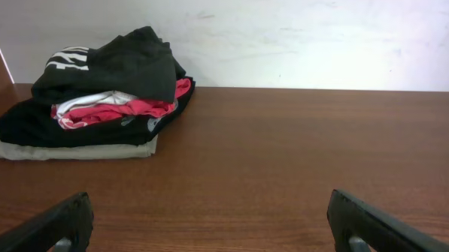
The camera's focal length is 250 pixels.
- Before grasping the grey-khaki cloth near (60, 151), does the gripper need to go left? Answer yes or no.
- Yes.
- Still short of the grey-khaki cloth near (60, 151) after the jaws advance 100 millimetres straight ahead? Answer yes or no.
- Yes.
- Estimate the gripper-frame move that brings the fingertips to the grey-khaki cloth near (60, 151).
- Left by 237 millimetres; down by 142 millimetres; forward by 246 millimetres.
